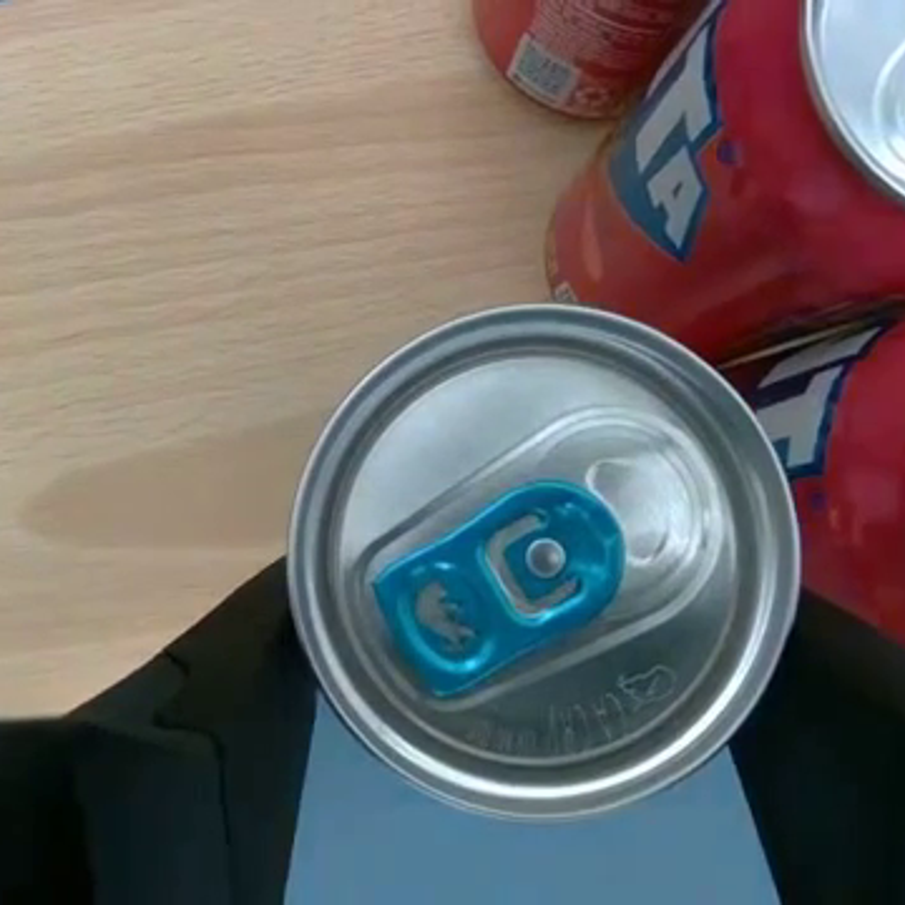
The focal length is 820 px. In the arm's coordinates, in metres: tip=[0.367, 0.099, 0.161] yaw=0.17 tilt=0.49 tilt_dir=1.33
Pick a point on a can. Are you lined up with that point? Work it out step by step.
Can: at (855, 147)
Spot straight below the gripper: (524, 592)
Error right in the image: about 0.046 m
Error up in the image: about 0.062 m
Image right, in the arm's axes = (cos(yaw), sin(yaw)) = (cos(0.17), sin(0.17)) = (0.986, 0.169)
Image up, in the arm's axes = (-sin(yaw), cos(yaw)) = (-0.169, 0.986)
Move = error right * image right + error up * image up = 0.046 * (0.986, 0.169) + 0.062 * (-0.169, 0.986) = (0.035, 0.069) m
Goal = tip + move = (0.367, 0.099) + (0.035, 0.069) = (0.402, 0.168) m
Distance to move = sqrt(0.035^2 + 0.069^2) = 0.077 m
Lined up (within 0.02 m)? 0.077 >= 0.02, so no
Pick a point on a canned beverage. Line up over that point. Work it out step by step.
Canned beverage: at (544, 529)
Spot straight below the gripper: (524, 592)
Error right in the image: about -0.005 m (measured parallel to the ground, though from here the point appears right of the landing spot)
Error up in the image: about 0.009 m
Image right, in the arm's axes = (cos(yaw), sin(yaw)) = (cos(0.17), sin(0.17)) = (0.986, 0.169)
Image up, in the arm's axes = (-sin(yaw), cos(yaw)) = (-0.169, 0.986)
Move = error right * image right + error up * image up = -0.005 * (0.986, 0.169) + 0.009 * (-0.169, 0.986) = (-0.006, 0.008) m
Goal = tip + move = (0.367, 0.099) + (-0.006, 0.008) = (0.361, 0.107) m
Distance to move = sqrt((-0.006)^2 + 0.008^2) = 0.010 m
Lined up to begin with (within 0.02 m)? 0.010 < 0.02, so yes
